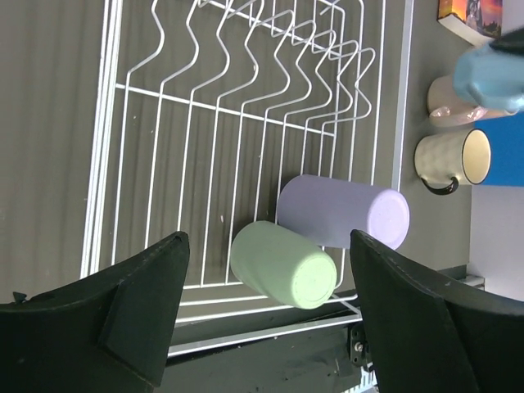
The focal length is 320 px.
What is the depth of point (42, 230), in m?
0.283
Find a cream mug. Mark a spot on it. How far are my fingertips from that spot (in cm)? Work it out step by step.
Where the fingertips would meet: at (268, 238), depth ≈ 14.9 cm
Cream mug: at (453, 159), depth ≈ 48.7 cm
Forward = object depth − fingertip depth = 48.7 − 14.9 = 33.8 cm
Right of the fingertips ≈ 28.8 cm
Down from the fingertips ≈ -7.7 cm
Straight-line distance = √(forward² + right² + down²) = √(33.8² + 28.8² + (-7.7)²) = 45.1 cm
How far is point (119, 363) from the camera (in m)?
0.082
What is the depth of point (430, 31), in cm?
56.4
